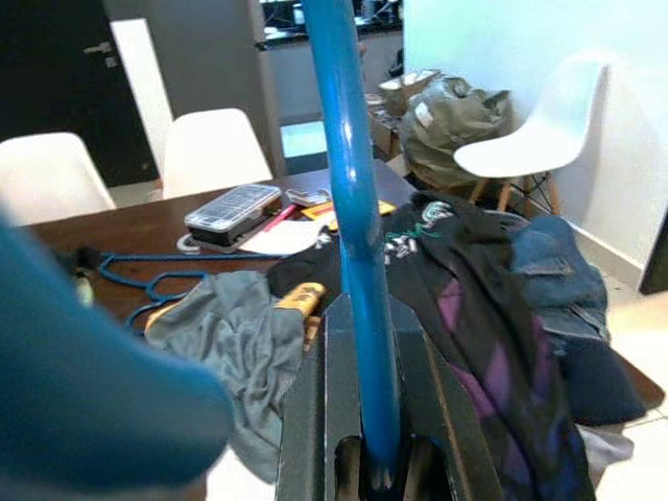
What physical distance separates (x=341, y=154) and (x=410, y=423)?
4.3 centimetres

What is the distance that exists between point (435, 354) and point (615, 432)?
30.8cm

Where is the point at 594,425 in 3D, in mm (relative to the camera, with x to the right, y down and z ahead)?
(188, 130, 306)

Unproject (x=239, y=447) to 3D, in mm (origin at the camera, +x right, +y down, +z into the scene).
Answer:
(-69, 149, 314)

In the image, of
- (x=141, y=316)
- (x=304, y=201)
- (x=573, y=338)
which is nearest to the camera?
(x=573, y=338)

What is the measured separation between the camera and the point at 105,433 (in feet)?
0.22

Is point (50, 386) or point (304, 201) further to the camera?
point (304, 201)

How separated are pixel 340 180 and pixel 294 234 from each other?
610 millimetres

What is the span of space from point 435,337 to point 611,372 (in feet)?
0.41

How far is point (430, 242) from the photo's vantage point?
365 millimetres

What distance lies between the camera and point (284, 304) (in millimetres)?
383

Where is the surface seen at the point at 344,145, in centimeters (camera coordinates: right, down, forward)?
(0.2, -1.5, 6.3)

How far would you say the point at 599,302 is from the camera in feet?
1.42

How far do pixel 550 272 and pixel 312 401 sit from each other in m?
0.38

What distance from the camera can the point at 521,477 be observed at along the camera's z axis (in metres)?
0.29

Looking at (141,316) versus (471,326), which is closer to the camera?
(471,326)

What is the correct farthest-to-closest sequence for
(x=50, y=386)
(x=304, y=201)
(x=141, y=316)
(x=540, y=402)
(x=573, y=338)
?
1. (x=304, y=201)
2. (x=141, y=316)
3. (x=573, y=338)
4. (x=540, y=402)
5. (x=50, y=386)

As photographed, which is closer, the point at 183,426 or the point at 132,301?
the point at 183,426

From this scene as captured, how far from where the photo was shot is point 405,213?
0.47 metres

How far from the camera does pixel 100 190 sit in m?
1.14

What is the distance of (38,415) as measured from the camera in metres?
0.07

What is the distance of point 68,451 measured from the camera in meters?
0.07
